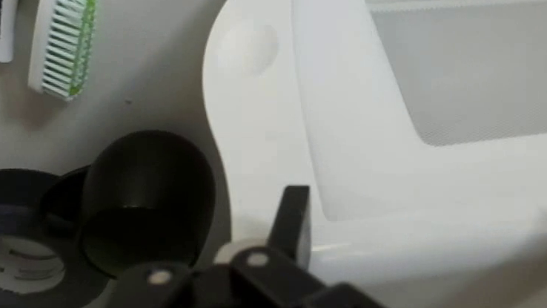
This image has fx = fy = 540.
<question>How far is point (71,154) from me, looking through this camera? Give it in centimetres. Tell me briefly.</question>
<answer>Point (71,154) sits 51 centimetres from the camera.</answer>
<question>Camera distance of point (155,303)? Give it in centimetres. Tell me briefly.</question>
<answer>Point (155,303) sits 10 centimetres from the camera.</answer>
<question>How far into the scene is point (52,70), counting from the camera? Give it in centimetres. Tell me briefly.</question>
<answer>In this image, the depth of point (52,70) is roughly 43 centimetres.</answer>
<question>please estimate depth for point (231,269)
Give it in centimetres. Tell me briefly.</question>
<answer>The distance between the lens and point (231,269) is 11 centimetres.</answer>
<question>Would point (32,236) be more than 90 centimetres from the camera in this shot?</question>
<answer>no</answer>
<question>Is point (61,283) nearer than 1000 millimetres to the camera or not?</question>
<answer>yes</answer>
